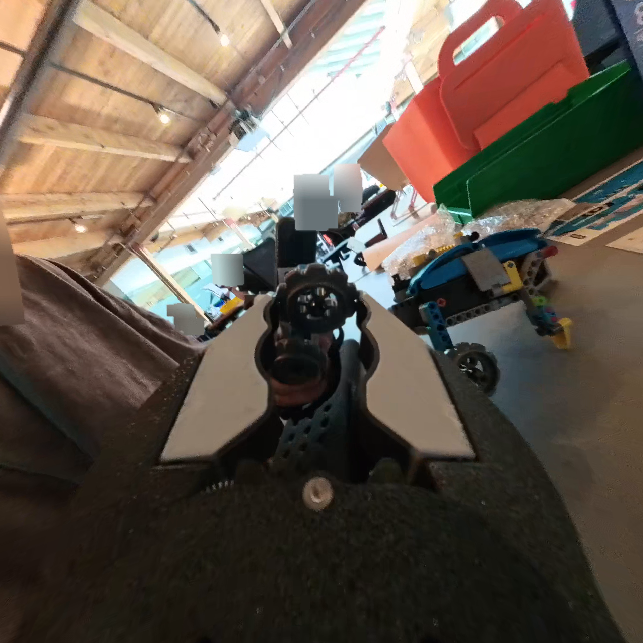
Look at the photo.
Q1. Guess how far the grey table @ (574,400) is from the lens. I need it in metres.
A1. 0.18 meters.

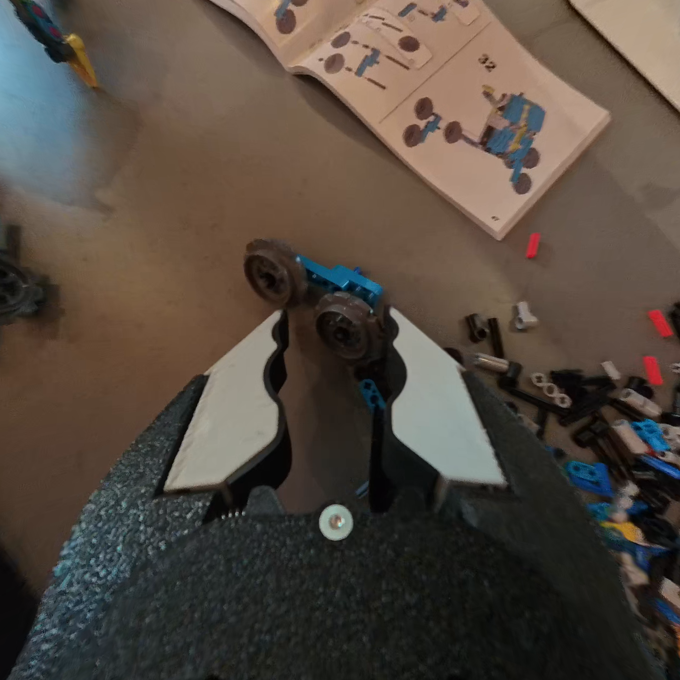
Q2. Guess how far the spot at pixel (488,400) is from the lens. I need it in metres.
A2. 0.08 meters.

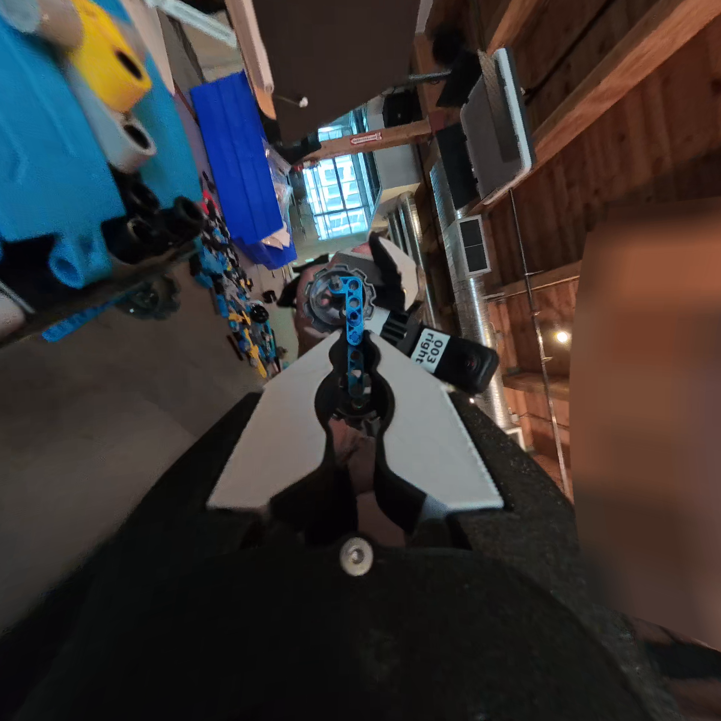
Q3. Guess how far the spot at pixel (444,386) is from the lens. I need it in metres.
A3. 0.10 meters.

